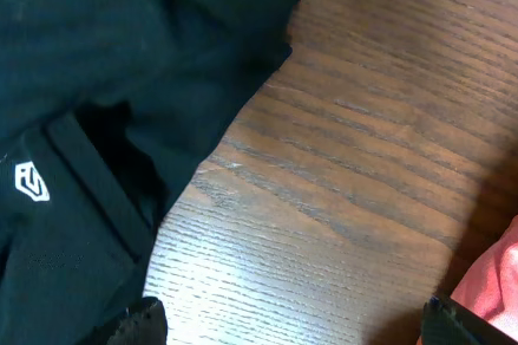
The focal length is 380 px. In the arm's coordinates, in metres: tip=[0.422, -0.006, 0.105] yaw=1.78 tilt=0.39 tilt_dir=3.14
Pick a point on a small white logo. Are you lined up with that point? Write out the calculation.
Small white logo: at (28, 181)
Where the gripper would land: (276, 225)
Gap right in the picture: about -0.108 m
Gap up in the picture: about 0.027 m
Picture right, in the arm's axes = (cos(yaw), sin(yaw)) = (cos(1.78), sin(1.78)) = (-0.208, 0.978)
Picture up, in the arm's axes = (-sin(yaw), cos(yaw)) = (-0.978, -0.208)
Move = gap right * picture right + gap up * picture up = -0.108 * (-0.208, 0.978) + 0.027 * (-0.978, -0.208) = (-0.004, -0.111) m
New position = tip + move = (0.422, -0.006) + (-0.004, -0.111) = (0.418, -0.117) m
Distance to move = sqrt((-0.004)^2 + (-0.111)^2) = 0.111 m
Lined up (within 0.02 m)? 0.111 >= 0.02, so no
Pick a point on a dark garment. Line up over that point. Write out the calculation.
Dark garment: at (92, 67)
Where the gripper would land: (276, 225)
Gap right in the picture: about -0.091 m
Gap up in the picture: about 0.081 m
Picture right, in the arm's axes = (cos(yaw), sin(yaw)) = (cos(1.78), sin(1.78)) = (-0.208, 0.978)
Picture up, in the arm's axes = (-sin(yaw), cos(yaw)) = (-0.978, -0.208)
Move = gap right * picture right + gap up * picture up = -0.091 * (-0.208, 0.978) + 0.081 * (-0.978, -0.208) = (-0.060, -0.106) m
New position = tip + move = (0.422, -0.006) + (-0.060, -0.106) = (0.362, -0.112) m
Distance to move = sqrt((-0.060)^2 + (-0.106)^2) = 0.122 m
Already lined up (within 0.02 m)? 0.122 >= 0.02, so no
